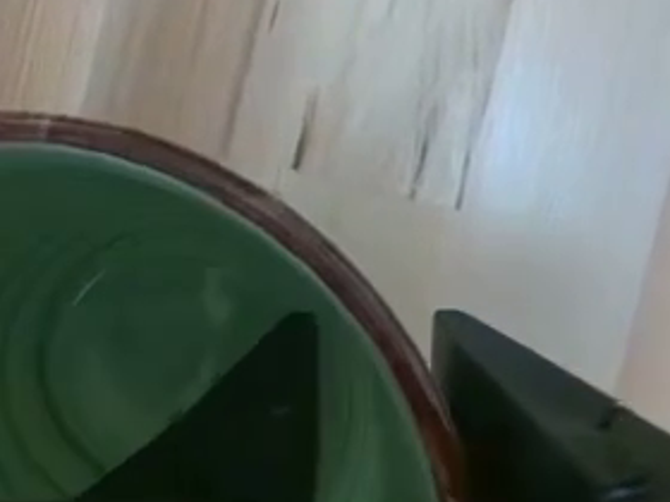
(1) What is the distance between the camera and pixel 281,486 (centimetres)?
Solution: 6.8
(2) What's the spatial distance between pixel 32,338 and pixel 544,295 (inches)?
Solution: 4.3
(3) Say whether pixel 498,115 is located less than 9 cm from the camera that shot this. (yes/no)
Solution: No.
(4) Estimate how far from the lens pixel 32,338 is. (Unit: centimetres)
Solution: 14.8
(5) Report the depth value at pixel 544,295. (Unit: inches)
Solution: 7.0
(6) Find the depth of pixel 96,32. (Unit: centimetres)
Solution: 16.8
